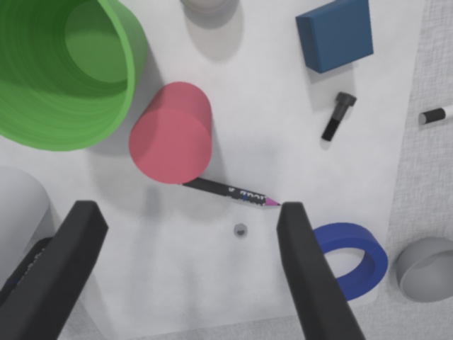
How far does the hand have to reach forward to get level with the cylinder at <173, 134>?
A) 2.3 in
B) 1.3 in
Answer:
A
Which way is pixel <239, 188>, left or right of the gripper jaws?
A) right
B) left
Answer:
A
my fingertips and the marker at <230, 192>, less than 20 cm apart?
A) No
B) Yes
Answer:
B
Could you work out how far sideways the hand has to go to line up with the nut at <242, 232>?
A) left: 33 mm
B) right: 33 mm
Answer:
B
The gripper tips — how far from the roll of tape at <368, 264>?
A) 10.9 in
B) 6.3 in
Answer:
A
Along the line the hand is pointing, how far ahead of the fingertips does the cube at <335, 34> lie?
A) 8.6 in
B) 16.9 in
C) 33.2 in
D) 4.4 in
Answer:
D
